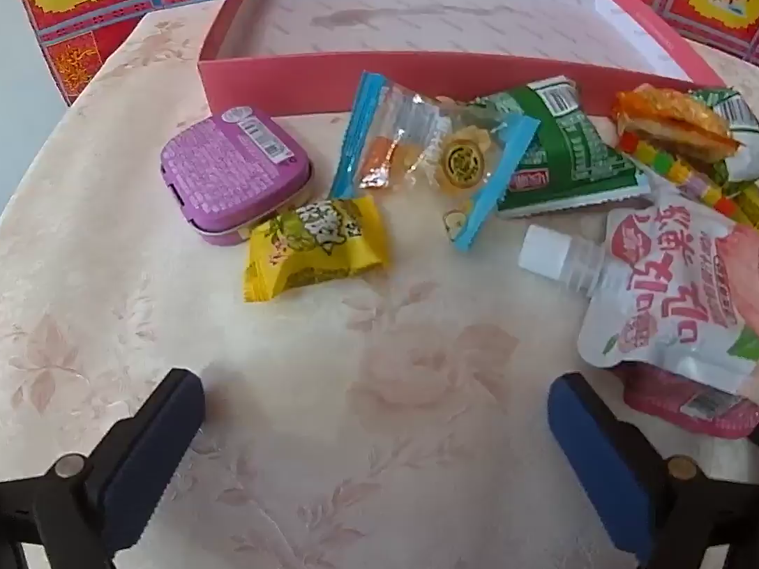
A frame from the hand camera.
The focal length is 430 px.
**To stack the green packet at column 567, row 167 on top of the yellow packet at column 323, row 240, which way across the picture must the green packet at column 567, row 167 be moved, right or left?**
Left

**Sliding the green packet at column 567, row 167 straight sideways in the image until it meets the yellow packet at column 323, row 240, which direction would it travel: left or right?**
Left

